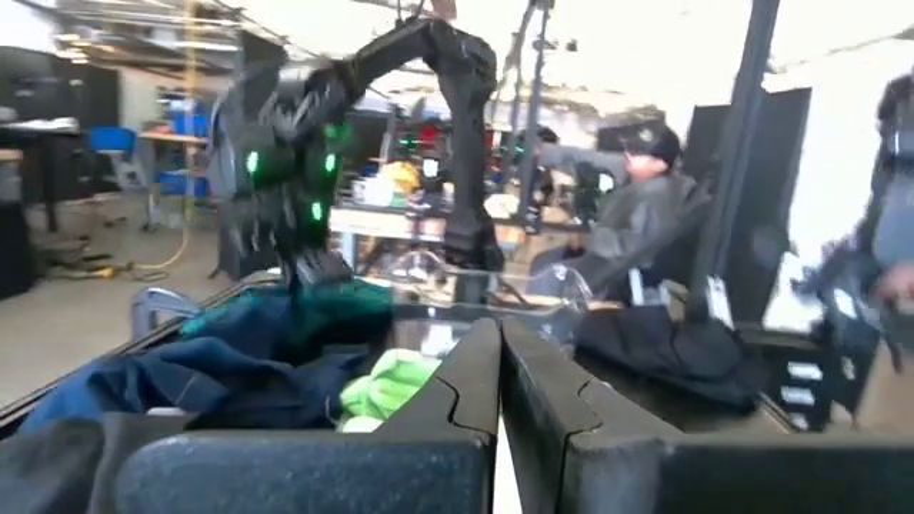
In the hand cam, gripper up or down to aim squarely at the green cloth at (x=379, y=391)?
down
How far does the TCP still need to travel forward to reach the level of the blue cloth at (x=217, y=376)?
~24cm
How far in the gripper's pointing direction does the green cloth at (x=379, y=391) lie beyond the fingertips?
~25cm
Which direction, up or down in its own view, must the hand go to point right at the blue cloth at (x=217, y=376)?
down
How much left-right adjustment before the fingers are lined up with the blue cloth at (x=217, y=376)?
22cm to the left
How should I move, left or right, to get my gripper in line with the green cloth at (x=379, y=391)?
left
